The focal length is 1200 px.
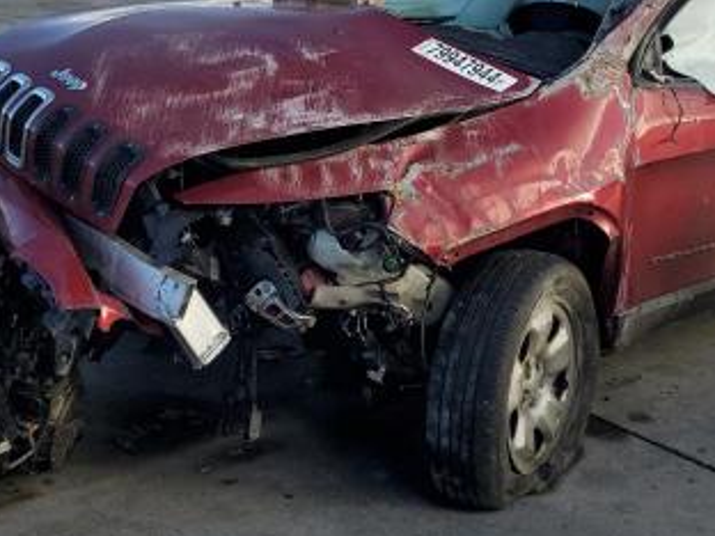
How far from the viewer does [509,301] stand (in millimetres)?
3401

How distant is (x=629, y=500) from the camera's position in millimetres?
3697

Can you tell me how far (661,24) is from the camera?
3860 millimetres

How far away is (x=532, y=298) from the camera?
11.2 ft

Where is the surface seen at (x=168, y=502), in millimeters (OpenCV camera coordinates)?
(-545, 675, 3550)

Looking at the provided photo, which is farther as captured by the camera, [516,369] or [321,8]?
[321,8]

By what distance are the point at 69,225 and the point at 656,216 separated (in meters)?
1.85

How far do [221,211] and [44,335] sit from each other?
62 centimetres

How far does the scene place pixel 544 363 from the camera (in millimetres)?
3588

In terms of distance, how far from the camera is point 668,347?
4977mm

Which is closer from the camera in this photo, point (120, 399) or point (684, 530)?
point (684, 530)

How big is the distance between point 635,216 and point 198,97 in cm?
146

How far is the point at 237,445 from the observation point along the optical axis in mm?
3938

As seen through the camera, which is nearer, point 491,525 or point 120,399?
point 491,525

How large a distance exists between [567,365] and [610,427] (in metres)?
0.65

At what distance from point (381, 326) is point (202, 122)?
796 mm

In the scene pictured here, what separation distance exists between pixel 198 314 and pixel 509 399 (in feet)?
3.06

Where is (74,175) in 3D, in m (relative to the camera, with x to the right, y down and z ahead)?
(-0.76, -0.25, 3.24)

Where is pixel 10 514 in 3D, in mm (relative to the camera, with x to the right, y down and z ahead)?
(-967, 684, 3441)

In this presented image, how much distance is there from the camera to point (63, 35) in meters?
3.82

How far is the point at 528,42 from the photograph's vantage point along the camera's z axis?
417 centimetres
